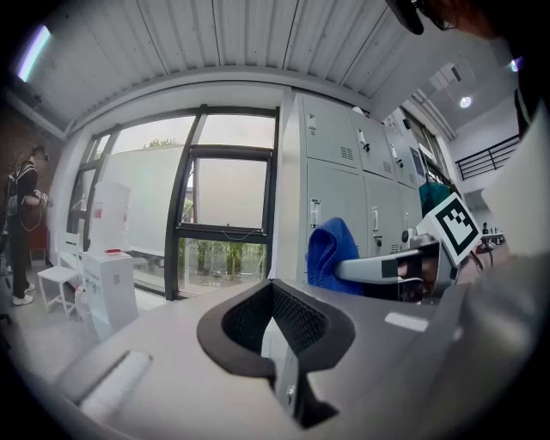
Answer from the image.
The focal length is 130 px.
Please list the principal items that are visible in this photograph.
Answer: Visible are gripper jaws, a blue cloth, a black-and-white patterned marker, grey lockers, large windows, a white water dispenser, a white stool and people.
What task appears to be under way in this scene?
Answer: Handling a blue cloth with a gripper.
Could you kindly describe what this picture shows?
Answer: A wide-angle view from a gripper shows an indoor room with metal lockers and tall windows, where a blue cloth is near another device bearing a black-and-white marker while a person stands at the left.
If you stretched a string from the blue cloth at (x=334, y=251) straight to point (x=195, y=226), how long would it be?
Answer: The Euclidean distance from the blue cloth at (x=334, y=251) to point (x=195, y=226) measures 117.6 cm.
